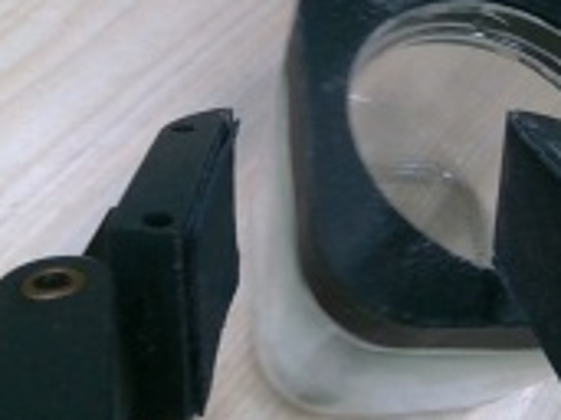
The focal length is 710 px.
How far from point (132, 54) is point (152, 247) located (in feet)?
0.511

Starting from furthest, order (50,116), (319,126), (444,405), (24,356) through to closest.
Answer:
1. (50,116)
2. (444,405)
3. (319,126)
4. (24,356)

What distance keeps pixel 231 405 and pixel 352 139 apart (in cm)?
8.8

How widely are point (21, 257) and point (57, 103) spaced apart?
0.048 metres

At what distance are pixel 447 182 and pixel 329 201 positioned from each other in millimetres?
113

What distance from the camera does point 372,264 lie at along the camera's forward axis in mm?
107

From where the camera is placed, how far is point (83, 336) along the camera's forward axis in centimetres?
6.3

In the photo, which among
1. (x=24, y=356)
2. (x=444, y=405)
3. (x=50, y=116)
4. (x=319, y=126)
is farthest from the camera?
(x=50, y=116)

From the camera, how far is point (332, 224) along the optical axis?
0.109 meters

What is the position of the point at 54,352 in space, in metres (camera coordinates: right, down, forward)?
(-0.019, 0.012, 0.061)

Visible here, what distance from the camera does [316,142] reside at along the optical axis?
115 millimetres

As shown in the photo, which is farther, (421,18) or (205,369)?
(421,18)

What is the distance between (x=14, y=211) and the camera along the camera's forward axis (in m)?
0.191

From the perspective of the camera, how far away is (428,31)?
140mm

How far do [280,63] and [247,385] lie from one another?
100 mm

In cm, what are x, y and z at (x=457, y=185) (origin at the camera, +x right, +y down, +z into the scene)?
(5.4, -0.8, 21.5)

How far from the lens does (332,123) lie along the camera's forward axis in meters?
0.117

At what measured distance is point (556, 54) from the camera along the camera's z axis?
5.55 inches

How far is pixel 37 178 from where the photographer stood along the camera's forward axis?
196 mm

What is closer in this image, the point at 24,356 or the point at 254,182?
the point at 24,356

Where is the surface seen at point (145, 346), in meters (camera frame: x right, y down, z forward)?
(-0.014, 0.014, 0.077)

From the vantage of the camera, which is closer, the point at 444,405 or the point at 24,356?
the point at 24,356

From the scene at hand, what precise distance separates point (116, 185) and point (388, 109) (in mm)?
86
